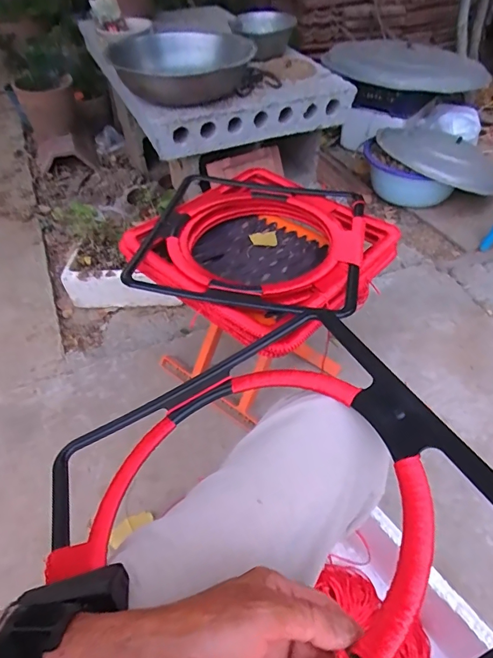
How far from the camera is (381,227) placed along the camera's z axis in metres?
0.694

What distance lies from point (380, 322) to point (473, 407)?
0.280 meters

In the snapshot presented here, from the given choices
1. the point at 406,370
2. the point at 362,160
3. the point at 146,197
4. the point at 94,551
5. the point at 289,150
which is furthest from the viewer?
the point at 362,160

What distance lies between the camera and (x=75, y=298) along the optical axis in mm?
1112

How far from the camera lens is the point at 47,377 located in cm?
95.7

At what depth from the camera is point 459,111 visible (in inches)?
62.46

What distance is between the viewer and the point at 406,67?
145.7cm

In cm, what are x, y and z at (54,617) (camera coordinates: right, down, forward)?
(-10.9, 16.4, 24.3)

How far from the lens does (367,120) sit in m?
1.590

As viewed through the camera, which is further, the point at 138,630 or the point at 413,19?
the point at 413,19

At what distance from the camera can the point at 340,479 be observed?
0.356m

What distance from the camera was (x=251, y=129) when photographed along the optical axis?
0.935 metres

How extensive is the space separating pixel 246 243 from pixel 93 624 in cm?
59.2

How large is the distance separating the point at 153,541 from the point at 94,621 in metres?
0.088

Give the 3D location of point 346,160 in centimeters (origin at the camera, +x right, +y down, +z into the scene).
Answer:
(37.5, -63.3, 160.7)

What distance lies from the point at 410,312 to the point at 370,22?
1.763 meters

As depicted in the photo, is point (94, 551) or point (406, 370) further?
point (406, 370)

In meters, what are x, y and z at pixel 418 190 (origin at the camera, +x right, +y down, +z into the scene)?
(0.562, -0.452, 1.396)

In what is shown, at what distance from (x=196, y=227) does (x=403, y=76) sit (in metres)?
1.190

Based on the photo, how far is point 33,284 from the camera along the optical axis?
1242 mm

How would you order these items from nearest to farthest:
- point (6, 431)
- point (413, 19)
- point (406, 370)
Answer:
point (6, 431) → point (406, 370) → point (413, 19)

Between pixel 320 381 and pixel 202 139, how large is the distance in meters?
0.710

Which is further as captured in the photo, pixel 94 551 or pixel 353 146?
pixel 353 146
